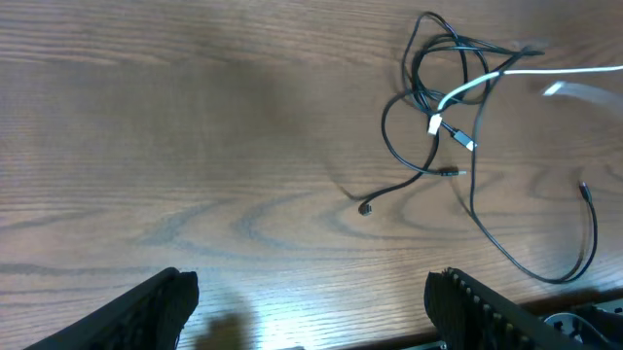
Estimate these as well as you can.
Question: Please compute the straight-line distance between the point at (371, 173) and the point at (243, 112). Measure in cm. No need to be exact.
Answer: 19cm

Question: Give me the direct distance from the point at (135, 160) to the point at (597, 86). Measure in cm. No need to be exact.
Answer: 76cm

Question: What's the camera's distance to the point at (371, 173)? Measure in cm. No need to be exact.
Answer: 44cm

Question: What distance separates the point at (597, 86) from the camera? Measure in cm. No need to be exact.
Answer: 57cm

